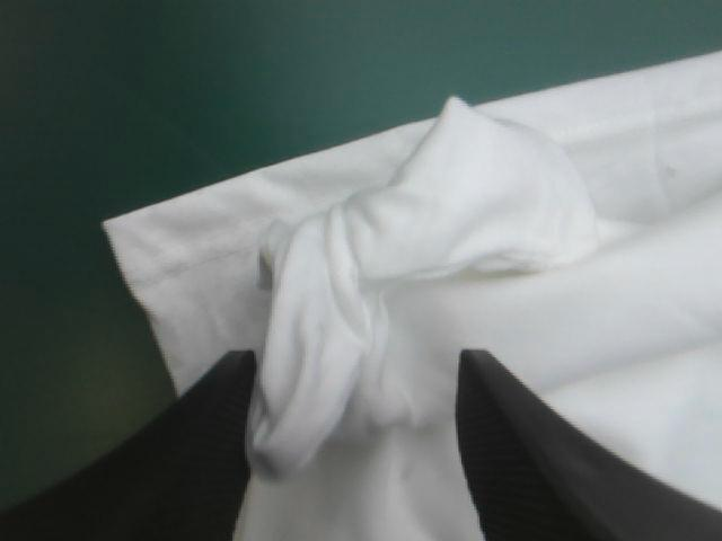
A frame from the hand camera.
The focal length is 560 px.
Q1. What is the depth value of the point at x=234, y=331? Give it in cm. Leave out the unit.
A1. 17.1

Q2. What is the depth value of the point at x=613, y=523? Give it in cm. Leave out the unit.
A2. 6.1

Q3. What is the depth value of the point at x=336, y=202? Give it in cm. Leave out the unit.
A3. 17.1

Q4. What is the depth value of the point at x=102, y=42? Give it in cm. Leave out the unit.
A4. 16.3

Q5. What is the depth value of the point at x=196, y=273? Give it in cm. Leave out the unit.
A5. 16.9

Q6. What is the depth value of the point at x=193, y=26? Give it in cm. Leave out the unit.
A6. 16.4

